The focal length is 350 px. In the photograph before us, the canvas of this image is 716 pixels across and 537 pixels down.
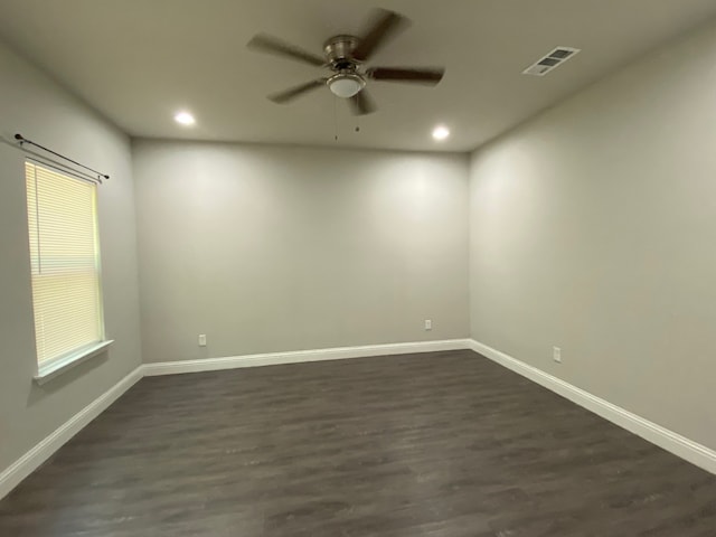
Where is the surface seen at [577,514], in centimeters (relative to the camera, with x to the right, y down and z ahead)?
(109, 121, 175)

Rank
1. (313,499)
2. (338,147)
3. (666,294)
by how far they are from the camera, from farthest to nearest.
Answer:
(338,147) > (666,294) > (313,499)

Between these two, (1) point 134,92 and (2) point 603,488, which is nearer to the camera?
(2) point 603,488

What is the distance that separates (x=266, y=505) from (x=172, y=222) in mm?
3138

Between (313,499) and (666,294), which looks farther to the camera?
(666,294)

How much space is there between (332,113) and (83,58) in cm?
181

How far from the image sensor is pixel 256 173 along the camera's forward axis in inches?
162

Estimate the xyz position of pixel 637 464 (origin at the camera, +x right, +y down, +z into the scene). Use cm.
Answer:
(170, 119, 214)

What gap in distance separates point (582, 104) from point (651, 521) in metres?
2.85

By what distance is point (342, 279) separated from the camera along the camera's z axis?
4383mm

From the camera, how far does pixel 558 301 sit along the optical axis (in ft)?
10.6

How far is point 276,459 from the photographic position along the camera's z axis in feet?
7.44

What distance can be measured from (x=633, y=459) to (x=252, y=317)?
3.60 m

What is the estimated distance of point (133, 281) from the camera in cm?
375

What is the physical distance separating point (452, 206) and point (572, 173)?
1731 millimetres

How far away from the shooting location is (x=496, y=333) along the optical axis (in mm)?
4227

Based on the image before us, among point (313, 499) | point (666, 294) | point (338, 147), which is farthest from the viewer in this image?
point (338, 147)

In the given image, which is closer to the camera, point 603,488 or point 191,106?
point 603,488

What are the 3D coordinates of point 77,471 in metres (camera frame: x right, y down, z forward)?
(-1.72, 1.25, 2.17)

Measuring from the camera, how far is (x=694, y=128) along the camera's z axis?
215 centimetres

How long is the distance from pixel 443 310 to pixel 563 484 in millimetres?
2787

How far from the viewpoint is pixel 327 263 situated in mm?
4340

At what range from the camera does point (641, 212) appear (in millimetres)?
2465
